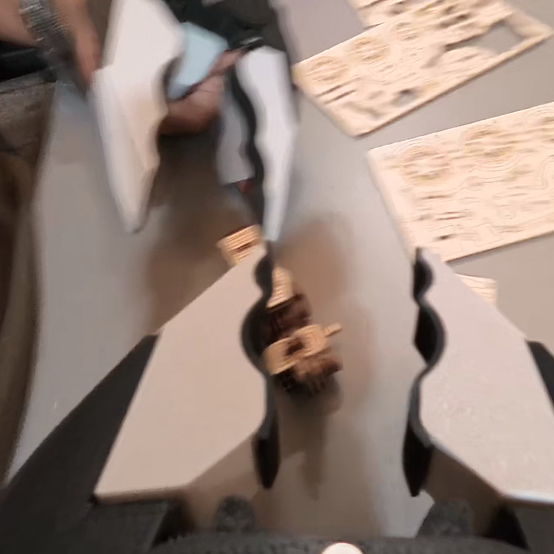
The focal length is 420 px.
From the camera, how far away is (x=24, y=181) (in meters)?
0.306

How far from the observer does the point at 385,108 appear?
26.7cm

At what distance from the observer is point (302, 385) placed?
18.3cm

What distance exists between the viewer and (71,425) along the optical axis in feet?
0.258

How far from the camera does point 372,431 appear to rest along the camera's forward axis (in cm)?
16.7

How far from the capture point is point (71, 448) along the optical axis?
7.4cm

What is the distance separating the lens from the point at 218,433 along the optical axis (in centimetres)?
7.3

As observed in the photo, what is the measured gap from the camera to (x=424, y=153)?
23.9cm
